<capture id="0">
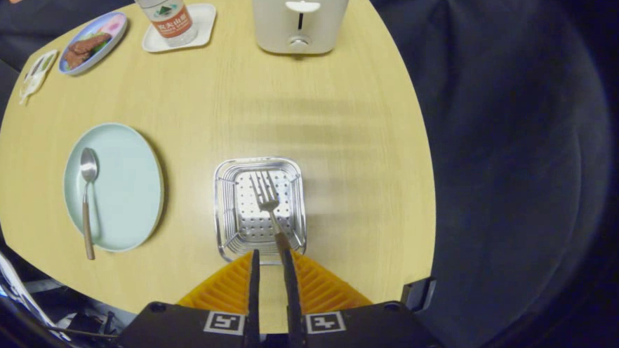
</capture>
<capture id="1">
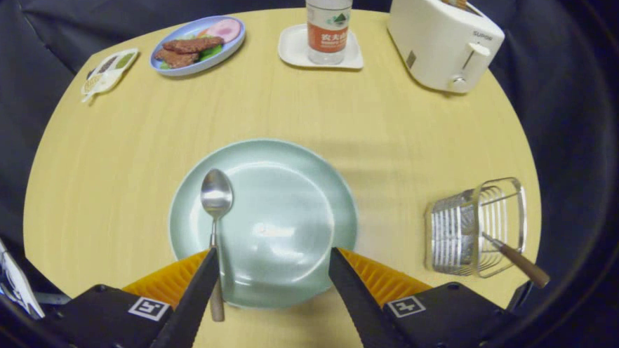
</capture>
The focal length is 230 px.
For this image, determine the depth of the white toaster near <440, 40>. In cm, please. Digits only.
21.3
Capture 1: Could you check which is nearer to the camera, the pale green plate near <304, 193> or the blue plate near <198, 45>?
pale green plate
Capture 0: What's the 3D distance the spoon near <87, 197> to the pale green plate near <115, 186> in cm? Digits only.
6.2
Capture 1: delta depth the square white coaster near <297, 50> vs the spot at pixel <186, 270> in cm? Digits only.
24.3
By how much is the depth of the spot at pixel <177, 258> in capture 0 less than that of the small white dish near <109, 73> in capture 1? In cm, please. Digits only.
6.8
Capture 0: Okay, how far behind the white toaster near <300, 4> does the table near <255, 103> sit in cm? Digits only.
11.6
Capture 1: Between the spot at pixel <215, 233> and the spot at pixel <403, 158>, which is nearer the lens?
spot at pixel <215, 233>
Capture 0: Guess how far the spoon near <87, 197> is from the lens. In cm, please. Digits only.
21.7
